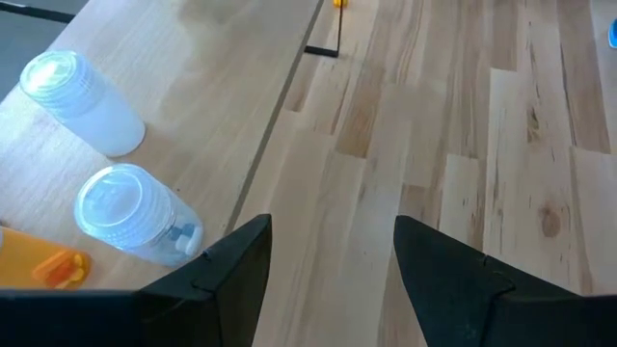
In what sideways direction, relative to this photo, does the white bottle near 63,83 have to be moved to line up with the gripper?

right

Does pushing the gripper 12 centimetres ahead make its fingertips overshoot the white bottle?

yes

Moving the white cap near 122,202 toward the white bottle: up or down, as seen in the picture?

up

Are the fingers to the right of the white cap near 122,202?

yes

